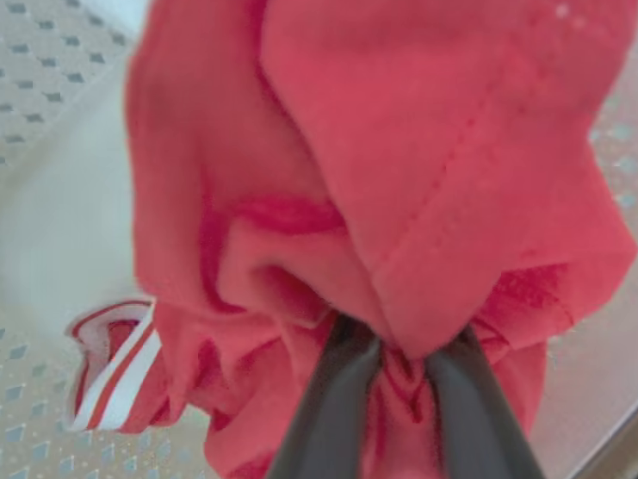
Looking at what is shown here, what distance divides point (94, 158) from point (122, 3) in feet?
0.226

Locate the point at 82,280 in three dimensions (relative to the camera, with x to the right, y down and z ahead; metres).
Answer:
(-0.108, 0.019, 0.213)

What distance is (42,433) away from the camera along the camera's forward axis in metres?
0.200

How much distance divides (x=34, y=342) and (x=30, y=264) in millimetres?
37

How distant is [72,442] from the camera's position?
0.207 m

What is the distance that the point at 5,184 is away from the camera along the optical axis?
0.593 ft

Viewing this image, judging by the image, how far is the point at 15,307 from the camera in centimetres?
20.9

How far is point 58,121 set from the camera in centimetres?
17.5

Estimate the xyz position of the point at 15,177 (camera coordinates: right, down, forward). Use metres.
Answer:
(-0.119, -0.025, 0.181)

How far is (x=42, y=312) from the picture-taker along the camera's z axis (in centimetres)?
21.4

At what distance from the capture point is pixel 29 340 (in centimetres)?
21.3

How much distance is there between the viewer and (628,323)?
0.475 feet

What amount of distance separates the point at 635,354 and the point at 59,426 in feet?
0.792

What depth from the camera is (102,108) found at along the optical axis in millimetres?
181

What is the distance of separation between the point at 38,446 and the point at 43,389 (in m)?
0.025

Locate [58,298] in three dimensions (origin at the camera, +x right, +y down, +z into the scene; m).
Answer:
(-0.119, 0.027, 0.214)
